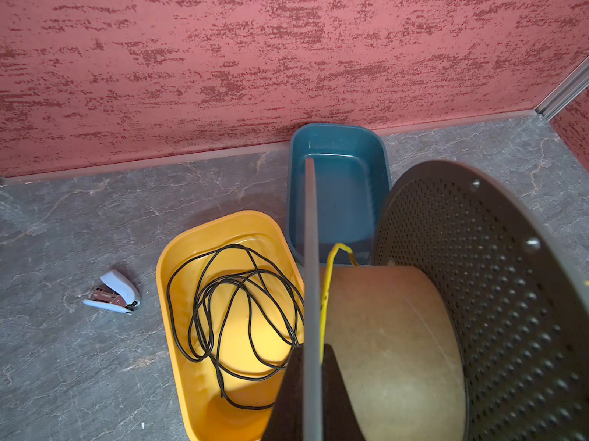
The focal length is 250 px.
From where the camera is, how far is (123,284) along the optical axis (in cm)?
35.7

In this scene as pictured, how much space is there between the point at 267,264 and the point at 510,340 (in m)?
0.336

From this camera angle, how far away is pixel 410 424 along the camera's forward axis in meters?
0.090

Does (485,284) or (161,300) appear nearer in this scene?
(485,284)

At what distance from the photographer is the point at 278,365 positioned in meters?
0.335

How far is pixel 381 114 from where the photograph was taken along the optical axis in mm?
510

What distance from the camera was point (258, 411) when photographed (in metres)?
0.310

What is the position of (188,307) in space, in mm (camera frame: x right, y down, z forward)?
(-144, 111, 352)

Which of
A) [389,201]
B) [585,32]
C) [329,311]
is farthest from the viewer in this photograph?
[585,32]

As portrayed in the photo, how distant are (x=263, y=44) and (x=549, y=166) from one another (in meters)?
0.619

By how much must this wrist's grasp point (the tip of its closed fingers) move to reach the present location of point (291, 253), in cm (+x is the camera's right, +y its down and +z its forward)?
(-0.9, -0.8, 24.2)

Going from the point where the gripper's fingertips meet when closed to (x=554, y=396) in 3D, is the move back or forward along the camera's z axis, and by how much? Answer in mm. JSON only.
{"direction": "back", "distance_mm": 34}

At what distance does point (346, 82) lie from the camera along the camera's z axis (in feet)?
1.401

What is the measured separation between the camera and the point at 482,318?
86mm

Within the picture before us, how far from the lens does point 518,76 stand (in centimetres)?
49.3

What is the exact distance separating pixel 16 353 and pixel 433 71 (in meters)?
0.745

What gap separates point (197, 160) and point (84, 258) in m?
0.224

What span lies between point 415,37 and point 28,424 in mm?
707

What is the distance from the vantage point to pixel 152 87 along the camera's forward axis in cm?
37.8

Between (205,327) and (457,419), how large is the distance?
0.324m

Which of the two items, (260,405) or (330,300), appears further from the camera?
(260,405)

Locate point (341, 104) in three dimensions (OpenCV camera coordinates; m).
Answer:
(0.091, -0.207, 0.466)

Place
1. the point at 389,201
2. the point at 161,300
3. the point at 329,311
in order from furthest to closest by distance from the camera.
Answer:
the point at 161,300 > the point at 389,201 > the point at 329,311

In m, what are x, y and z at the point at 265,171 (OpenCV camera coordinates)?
(-0.052, -0.086, 0.470)

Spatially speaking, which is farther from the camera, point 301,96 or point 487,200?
point 301,96

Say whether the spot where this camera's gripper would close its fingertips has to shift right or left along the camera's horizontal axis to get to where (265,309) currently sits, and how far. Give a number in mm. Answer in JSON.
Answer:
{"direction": "left", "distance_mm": 47}

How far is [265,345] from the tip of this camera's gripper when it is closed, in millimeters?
277
